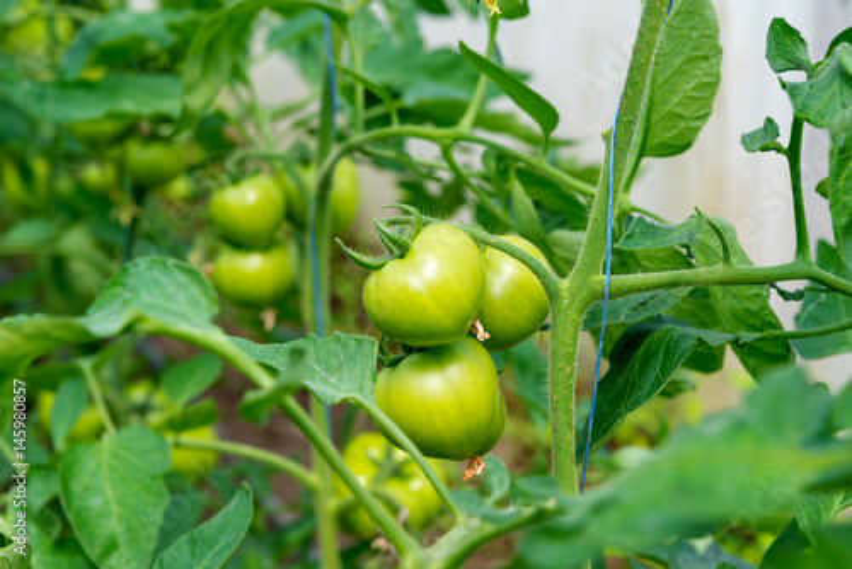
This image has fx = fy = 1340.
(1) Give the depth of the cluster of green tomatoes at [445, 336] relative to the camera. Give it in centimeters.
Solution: Looks like 65.8 centimeters.
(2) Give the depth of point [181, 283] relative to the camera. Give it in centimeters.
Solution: Looks like 66.6 centimeters.
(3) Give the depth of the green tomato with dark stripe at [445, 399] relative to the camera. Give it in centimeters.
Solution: Looks like 66.2 centimeters.
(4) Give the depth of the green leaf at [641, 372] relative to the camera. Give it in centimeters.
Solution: Looks like 69.4 centimeters.
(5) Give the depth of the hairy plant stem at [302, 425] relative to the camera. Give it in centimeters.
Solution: Looks like 65.9 centimeters.
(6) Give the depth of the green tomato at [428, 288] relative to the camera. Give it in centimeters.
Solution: Looks like 64.4 centimeters.
